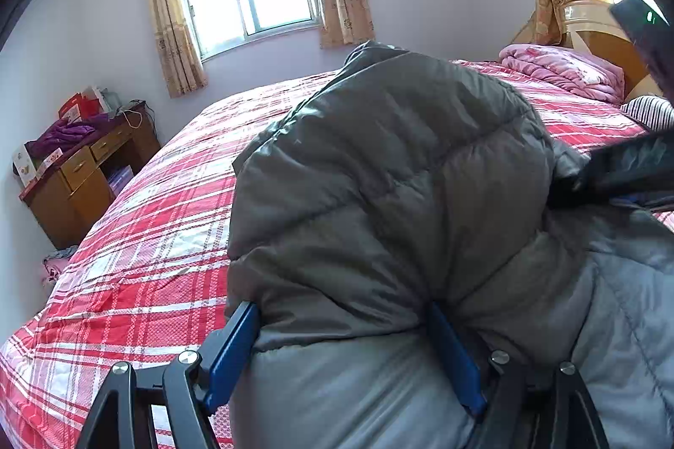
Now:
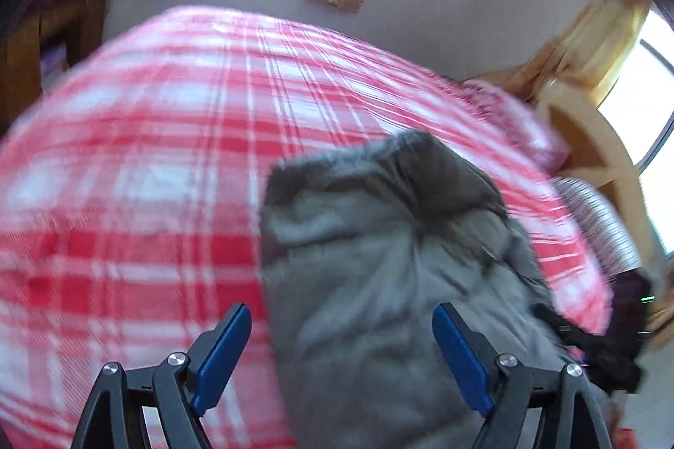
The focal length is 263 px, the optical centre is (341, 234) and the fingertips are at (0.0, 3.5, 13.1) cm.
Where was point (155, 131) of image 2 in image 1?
[186, 204]
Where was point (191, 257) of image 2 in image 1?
[203, 289]
